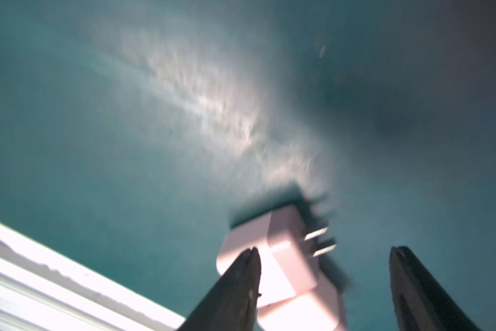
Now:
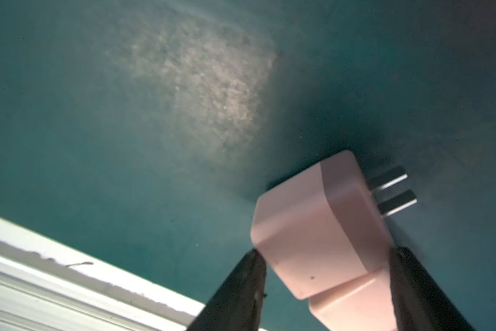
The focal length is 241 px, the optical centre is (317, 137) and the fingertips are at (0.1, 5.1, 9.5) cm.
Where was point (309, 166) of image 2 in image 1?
[265, 212]
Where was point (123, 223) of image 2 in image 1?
[121, 246]
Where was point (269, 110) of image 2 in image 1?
[239, 173]
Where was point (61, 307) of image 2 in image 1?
[56, 311]
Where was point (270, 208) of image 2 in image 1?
[232, 243]
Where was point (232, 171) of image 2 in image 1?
[209, 213]
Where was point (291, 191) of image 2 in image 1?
[249, 232]
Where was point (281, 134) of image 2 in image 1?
[248, 190]
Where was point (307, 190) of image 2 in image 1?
[260, 233]
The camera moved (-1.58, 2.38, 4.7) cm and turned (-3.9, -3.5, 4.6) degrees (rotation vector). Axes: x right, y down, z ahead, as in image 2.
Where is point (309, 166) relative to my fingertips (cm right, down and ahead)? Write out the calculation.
In image 1: (265, 212)
Lens distortion: small, but non-square pixels can throw off triangulation
Depth ≈ 10.7 cm
Right of the camera = (x − centre x) × depth / focal length = (309 − 317) × 10.7 / 241 = -0.4 cm
Down from the camera = (y − centre y) × depth / focal length = (166 − 137) × 10.7 / 241 = 1.3 cm
From the fingertips = (right, down, depth) − fingertips = (-0.4, 1.3, 10.7) − (0.1, 5.1, 9.5) = (-0.5, -3.8, 1.2) cm
Between the fingers? no
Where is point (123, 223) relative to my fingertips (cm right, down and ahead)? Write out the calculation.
In image 1: (121, 246)
Lens distortion: small
Corrected for the turn = (121, 246) rotated by (3.9, 3.5, -4.6) degrees = (157, 236)
Parallax in x = 157 − 123 = 34 px
Pixels from centre = 157 − 317 = -160 px
Depth = (focal length × move right − pixels from centre × move ahead) / parallax = (241 × (-1.58) − (-160) × 4.7) / 34 = (-380.78 − (-752)) / 34 = 371.22 / 34 = 10.9 cm
Right of the camera ≈ -8.8 cm
Down from the camera ≈ 3.7 cm
From the fingertips = (right, down, depth) − fingertips = (-8.8, 3.7, 10.9) − (0.1, 5.1, 9.5) = (-8.9, -1.4, 1.4) cm
Between the fingers? no
